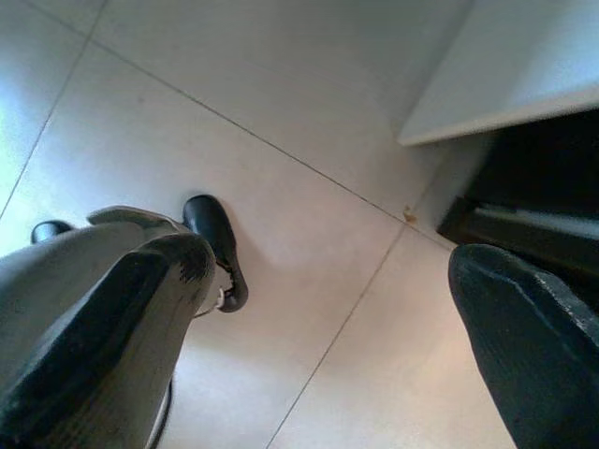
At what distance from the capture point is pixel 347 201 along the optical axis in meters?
0.62

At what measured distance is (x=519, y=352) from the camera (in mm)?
72

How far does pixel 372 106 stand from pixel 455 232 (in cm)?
24.1

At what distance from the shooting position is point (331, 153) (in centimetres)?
61.0

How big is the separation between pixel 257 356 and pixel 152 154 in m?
0.38

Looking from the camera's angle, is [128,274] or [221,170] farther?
[221,170]

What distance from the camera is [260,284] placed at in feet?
2.07

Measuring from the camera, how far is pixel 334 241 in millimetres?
629

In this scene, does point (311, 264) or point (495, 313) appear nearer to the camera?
point (495, 313)

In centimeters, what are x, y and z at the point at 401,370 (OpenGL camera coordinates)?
(17.9, -26.5, -66.2)

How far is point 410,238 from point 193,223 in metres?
0.35

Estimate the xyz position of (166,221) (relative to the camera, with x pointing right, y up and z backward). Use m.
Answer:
(-0.109, -0.001, -0.310)

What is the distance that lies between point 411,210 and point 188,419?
522mm

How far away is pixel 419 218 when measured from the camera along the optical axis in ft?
2.08

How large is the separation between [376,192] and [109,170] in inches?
16.81

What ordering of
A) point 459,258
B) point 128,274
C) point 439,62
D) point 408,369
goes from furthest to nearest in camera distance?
point 408,369, point 439,62, point 459,258, point 128,274

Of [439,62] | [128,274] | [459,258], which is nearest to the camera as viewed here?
[128,274]

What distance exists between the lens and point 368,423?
67.3 cm

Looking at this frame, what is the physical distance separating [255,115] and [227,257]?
226mm

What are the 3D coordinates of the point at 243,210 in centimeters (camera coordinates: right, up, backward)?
(-9.0, 1.5, -61.2)

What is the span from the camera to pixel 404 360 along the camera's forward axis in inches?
25.98

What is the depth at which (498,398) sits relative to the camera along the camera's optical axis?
0.265 ft

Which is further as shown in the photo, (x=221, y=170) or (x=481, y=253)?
(x=221, y=170)
